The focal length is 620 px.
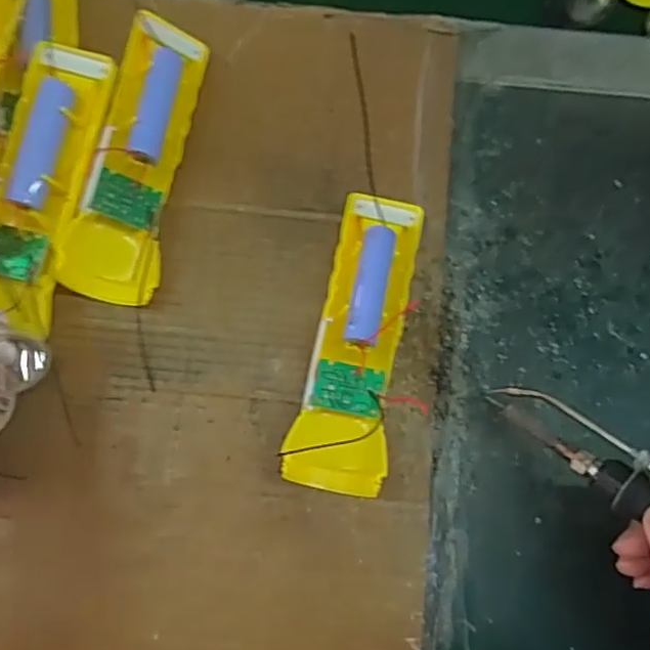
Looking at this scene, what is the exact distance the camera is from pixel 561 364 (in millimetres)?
351

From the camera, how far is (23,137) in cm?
31.7

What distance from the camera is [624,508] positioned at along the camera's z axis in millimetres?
273

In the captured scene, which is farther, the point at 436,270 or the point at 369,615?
the point at 436,270

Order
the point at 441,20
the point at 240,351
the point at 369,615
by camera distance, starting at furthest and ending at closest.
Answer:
the point at 441,20 > the point at 240,351 > the point at 369,615

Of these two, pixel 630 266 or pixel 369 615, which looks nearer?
pixel 369 615

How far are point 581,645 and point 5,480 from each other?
0.316 m

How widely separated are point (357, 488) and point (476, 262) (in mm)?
149

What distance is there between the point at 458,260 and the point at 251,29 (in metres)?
0.183

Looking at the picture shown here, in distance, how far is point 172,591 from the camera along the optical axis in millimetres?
311

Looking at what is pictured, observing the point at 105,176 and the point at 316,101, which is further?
the point at 316,101

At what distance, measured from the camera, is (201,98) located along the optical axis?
371 mm

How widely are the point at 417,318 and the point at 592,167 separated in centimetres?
13.7

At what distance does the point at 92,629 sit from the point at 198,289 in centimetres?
18.6

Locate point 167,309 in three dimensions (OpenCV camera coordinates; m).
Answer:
(-0.088, -0.008, 0.345)

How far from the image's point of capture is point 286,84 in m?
0.378

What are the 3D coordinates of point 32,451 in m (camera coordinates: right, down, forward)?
(-0.155, 0.067, 0.322)

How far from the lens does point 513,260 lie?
362 millimetres

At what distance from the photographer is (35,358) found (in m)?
0.302

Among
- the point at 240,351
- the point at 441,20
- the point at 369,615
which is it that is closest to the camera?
the point at 369,615

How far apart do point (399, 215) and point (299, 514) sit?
0.172 meters

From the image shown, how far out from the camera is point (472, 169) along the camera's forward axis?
0.373 metres

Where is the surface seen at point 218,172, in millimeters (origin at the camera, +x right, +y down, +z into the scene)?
(-61, -87, 365)
